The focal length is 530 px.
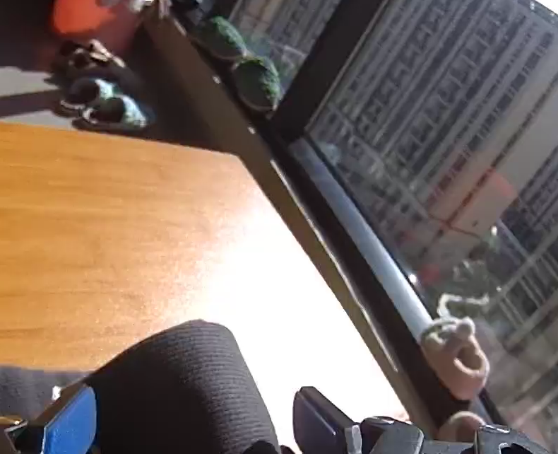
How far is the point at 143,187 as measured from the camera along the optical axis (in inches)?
14.15

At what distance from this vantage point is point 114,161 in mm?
365

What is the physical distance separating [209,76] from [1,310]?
1.514m

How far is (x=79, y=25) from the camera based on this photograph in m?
1.740

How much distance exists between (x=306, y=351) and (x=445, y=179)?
3.175 ft

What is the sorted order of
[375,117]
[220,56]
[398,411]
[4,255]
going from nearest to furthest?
[4,255], [398,411], [375,117], [220,56]

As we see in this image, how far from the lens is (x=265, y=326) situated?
0.317 m

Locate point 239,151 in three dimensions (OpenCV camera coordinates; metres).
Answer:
(-0.106, -0.208, 1.460)

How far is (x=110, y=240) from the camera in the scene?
11.79 inches

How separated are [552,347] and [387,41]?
2.727ft

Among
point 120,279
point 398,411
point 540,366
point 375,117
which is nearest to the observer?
point 120,279

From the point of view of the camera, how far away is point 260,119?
1.492 metres

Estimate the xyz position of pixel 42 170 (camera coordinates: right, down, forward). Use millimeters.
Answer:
(-150, -38, 315)

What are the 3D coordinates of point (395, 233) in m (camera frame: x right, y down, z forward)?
(0.285, 0.012, 1.270)

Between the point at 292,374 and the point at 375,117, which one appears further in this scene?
the point at 375,117

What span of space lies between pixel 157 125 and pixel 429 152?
82.9cm

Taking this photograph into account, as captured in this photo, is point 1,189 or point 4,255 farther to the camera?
point 1,189

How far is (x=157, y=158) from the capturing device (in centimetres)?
39.8

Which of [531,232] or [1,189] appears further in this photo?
[531,232]

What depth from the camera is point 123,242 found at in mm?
304

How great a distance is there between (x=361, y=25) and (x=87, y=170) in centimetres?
111.8

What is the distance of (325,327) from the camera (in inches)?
13.76

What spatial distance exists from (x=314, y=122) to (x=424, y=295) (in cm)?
58.3
